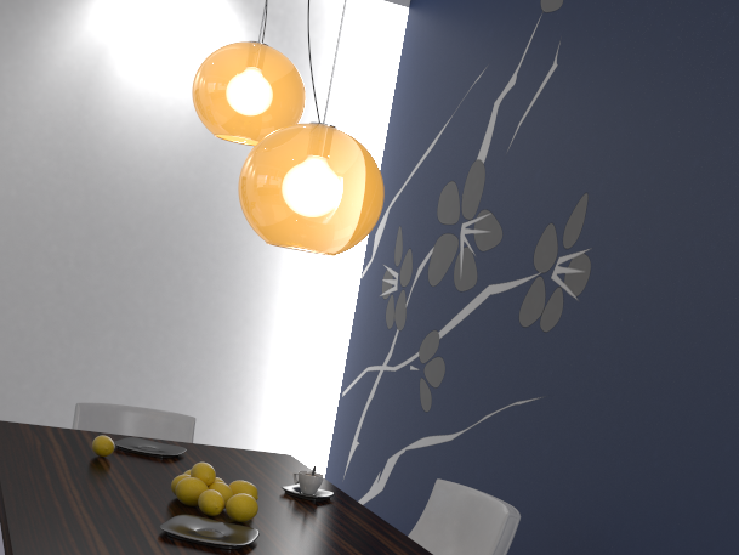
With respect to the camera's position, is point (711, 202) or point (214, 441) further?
point (214, 441)

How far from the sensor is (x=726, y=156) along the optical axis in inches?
141

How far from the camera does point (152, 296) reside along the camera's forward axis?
20.9 feet

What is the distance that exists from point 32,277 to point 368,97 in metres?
2.32

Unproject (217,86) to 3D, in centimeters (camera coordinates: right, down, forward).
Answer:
(-46, -57, 325)

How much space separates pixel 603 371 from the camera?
4.01m

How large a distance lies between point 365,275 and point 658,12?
9.13ft

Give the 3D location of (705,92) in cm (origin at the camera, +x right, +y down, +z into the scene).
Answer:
(116, -64, 374)

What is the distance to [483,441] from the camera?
4758mm

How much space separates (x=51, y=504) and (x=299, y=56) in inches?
172

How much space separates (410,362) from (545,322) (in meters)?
1.30

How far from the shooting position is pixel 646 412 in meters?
3.73

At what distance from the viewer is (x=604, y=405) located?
3961 millimetres

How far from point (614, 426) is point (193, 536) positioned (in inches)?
72.4

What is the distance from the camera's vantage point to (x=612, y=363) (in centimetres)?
397

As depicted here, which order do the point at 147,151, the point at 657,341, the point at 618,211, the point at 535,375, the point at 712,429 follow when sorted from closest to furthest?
the point at 712,429
the point at 657,341
the point at 618,211
the point at 535,375
the point at 147,151

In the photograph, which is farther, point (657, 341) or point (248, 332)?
point (248, 332)

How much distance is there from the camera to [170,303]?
641 cm

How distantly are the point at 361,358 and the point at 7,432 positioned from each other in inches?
116

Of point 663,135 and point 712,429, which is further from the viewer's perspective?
point 663,135

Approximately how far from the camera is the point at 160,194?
20.9 ft

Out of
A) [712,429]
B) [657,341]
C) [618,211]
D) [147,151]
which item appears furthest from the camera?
[147,151]

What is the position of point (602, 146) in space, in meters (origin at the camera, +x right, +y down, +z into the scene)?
(0.92, -0.52, 4.28)
